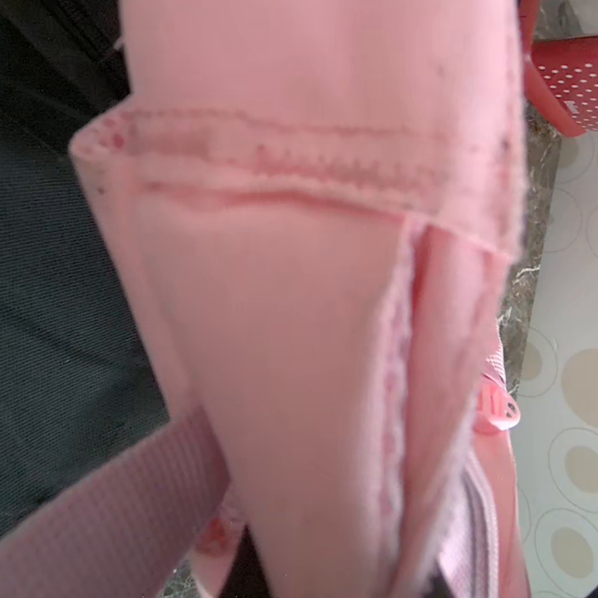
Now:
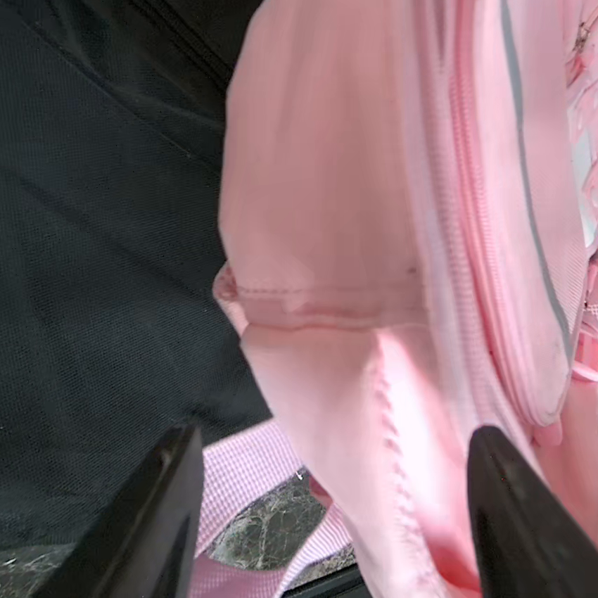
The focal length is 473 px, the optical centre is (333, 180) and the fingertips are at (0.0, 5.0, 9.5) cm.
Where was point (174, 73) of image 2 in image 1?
[48, 46]
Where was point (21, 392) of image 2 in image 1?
out of view
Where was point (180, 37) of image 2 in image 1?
[60, 9]
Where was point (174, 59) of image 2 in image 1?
[48, 30]
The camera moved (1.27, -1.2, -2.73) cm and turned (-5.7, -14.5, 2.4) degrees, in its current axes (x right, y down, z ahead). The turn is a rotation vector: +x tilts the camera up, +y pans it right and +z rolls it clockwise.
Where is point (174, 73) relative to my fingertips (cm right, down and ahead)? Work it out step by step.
Match in image 1: (48, 46)
Lens distortion: small
With the camera's turn undone = (48, 46) rotated by (5.7, 14.5, -2.4) degrees = (181, 20)
Shift in y = 20 − 73 = -53 px
Pixels from centre = 20 − 180 = -160 px
Depth = (focal length × move down − pixels from centre × move ahead) ÷ shift = (473 × (-1.2) − (-160) × (-2.73)) ÷ (-53) = (-567.6 − 436.8) ÷ (-53) = -1004.4 ÷ (-53) = 19.0 cm
Right of the camera ≈ -6.3 cm
Down from the camera ≈ -4.0 cm
Offset = (right, down, depth) − fingertips = (-6.3, -4.0, 19.0) − (0.0, 5.0, 9.5) = (-6.3, -9.0, 9.5) cm
Between the fingers? no
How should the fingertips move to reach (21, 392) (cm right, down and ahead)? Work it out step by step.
Match in image 1: out of view, so can't triangulate
Estimated depth ≈ 18.8 cm
Right of the camera ≈ -12.4 cm
Down from the camera ≈ 7.9 cm
Offset = (right, down, depth) − fingertips = (-12.4, 7.9, 18.8) − (0.0, 5.0, 9.5) = (-12.4, 2.9, 9.3) cm
Between the fingers? no
